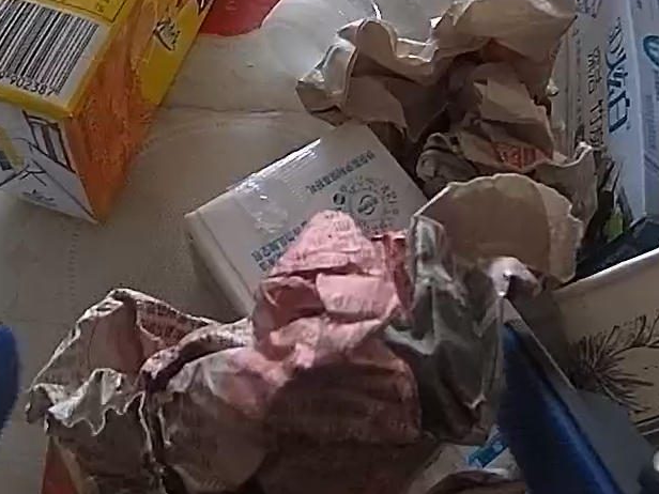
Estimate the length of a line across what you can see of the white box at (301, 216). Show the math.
Actual size ≈ 5.1 cm
Endpoints: (208, 271), (396, 162)
Size in pixels = √((396 − 208)² + (271 − 162)²) = 217 px
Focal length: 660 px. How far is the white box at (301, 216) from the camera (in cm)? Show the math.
Depth = focal length × actual size / size in pixels = 660 × 5.1 / 217 = 15.5 cm
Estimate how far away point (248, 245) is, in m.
0.143
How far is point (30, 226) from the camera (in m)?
0.181
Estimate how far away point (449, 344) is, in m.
0.081
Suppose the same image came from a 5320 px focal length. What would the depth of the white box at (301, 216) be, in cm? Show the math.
Depth = focal length × actual size / size in pixels = 5320 × 5.1 / 217 = 125.0 cm
